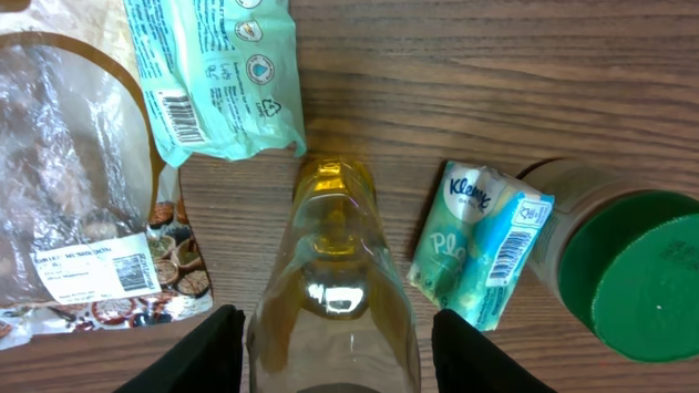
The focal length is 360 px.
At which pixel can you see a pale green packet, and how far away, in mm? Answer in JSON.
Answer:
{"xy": [212, 79], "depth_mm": 159}

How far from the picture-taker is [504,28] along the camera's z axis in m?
0.18

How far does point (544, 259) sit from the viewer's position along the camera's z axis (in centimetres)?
16.4

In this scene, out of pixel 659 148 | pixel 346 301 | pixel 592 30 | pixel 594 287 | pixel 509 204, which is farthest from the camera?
pixel 659 148

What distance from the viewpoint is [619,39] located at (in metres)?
0.18

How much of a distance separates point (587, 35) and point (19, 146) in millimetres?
272

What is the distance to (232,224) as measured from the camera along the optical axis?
0.21 meters

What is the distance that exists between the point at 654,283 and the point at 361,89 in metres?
0.15

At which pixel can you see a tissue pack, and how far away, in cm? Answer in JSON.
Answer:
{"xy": [481, 246], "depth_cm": 16.6}

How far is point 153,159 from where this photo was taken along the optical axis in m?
0.18

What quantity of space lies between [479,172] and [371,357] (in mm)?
123

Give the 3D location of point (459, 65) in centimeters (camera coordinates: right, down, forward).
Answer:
(5.6, -6.7, 18.4)

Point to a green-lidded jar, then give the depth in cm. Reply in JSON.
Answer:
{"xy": [637, 272], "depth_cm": 13.1}

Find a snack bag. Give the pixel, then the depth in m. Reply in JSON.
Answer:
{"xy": [72, 186], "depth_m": 0.165}

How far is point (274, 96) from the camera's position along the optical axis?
0.16 metres

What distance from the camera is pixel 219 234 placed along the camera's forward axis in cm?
21.1

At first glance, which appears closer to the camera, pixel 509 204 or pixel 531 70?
pixel 509 204

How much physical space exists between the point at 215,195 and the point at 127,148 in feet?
0.16

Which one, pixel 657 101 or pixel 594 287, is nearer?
pixel 594 287

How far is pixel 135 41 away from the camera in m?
0.15

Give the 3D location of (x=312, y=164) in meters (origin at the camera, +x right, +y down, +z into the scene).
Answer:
(-0.020, -0.017, 0.193)
